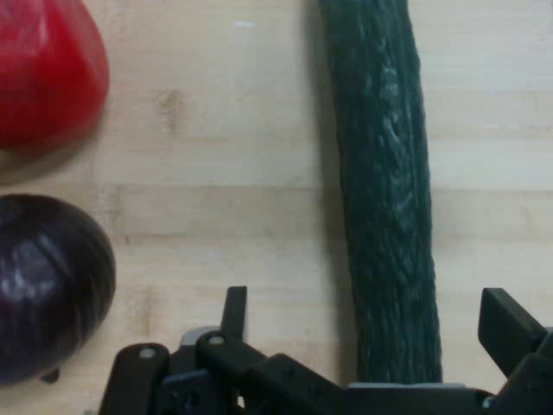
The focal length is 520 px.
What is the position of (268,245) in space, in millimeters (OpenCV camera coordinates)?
(-4, 18, 247)

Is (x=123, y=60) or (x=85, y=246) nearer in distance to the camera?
(x=85, y=246)

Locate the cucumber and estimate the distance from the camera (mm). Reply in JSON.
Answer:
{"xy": [385, 173], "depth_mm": 212}

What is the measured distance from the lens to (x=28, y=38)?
19.1cm

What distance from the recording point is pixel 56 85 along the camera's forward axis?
20.5 cm

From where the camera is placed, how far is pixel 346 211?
0.733 ft

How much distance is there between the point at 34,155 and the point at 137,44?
74 millimetres

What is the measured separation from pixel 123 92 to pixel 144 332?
117mm

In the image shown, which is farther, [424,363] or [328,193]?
[328,193]

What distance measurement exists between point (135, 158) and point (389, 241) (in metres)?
0.13

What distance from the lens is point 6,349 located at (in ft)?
0.57

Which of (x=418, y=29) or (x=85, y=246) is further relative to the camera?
(x=418, y=29)

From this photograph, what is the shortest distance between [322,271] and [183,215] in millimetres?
71

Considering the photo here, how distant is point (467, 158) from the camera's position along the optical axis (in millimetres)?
251

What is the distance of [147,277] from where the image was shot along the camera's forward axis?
0.25m

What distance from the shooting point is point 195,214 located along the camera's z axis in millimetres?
249

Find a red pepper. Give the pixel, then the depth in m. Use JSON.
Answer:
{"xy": [43, 79], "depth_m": 0.200}

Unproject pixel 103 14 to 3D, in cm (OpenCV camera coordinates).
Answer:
(-8.7, -9.7, 26.5)

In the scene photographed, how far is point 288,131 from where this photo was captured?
0.25 metres

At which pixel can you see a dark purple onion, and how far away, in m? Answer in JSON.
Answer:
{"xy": [43, 286], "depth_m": 0.182}
